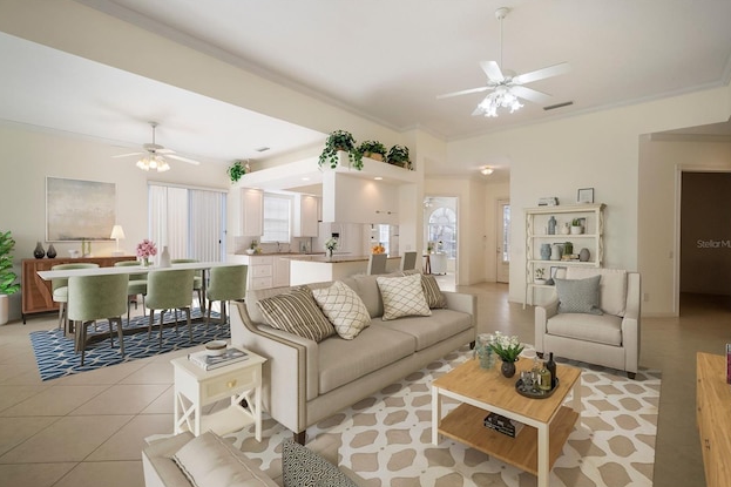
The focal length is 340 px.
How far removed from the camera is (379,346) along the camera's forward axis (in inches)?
104

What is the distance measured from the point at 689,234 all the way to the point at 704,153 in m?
3.20

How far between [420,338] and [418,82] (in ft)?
11.1

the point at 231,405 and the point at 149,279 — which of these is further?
the point at 149,279

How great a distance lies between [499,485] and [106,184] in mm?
7004

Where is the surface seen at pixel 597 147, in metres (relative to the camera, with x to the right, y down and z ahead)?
(3.67, -1.52, 5.46)

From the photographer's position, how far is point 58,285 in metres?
4.45

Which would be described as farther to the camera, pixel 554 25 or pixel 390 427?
pixel 554 25

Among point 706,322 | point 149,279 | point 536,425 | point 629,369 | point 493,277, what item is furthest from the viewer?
point 493,277

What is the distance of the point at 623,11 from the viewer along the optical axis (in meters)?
3.16

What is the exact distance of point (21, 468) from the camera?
191cm

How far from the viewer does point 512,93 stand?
3.21m

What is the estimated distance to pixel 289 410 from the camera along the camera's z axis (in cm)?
209

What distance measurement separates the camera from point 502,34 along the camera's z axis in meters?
3.53

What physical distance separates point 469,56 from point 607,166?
10.1ft

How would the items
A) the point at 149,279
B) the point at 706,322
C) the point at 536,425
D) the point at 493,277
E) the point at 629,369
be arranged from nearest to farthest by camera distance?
the point at 536,425 → the point at 629,369 → the point at 149,279 → the point at 706,322 → the point at 493,277

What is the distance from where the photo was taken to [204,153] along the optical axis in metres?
6.85

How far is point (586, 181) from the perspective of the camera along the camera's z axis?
556 centimetres

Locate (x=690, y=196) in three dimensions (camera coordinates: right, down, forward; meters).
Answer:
(7.20, -1.04, 7.66)

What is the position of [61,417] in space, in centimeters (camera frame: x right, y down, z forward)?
(-216, 123, 243)

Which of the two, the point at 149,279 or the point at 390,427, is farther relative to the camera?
the point at 149,279

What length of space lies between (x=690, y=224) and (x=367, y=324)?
342 inches

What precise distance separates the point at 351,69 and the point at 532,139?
362cm
